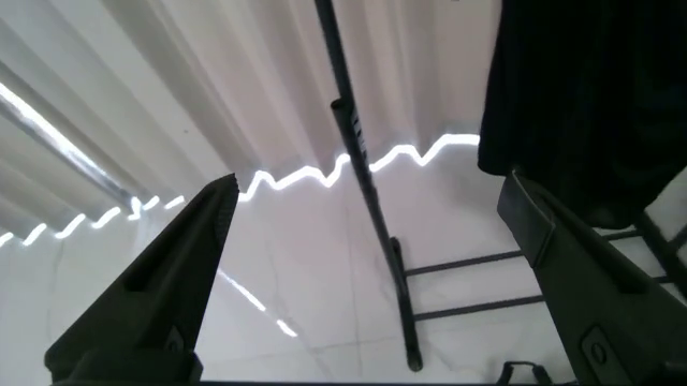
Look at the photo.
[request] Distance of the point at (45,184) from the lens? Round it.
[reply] The depth is 139 centimeters.
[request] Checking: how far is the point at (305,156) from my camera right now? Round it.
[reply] About 137 centimeters from the camera.
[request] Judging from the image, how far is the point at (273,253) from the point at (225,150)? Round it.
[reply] Estimated: 44 centimeters.
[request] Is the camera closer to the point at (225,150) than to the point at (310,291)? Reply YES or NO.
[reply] NO
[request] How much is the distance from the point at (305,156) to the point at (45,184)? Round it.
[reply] Approximately 106 centimeters.
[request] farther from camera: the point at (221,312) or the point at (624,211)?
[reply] That's the point at (221,312).
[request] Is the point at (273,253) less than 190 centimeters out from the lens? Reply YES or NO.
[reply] YES
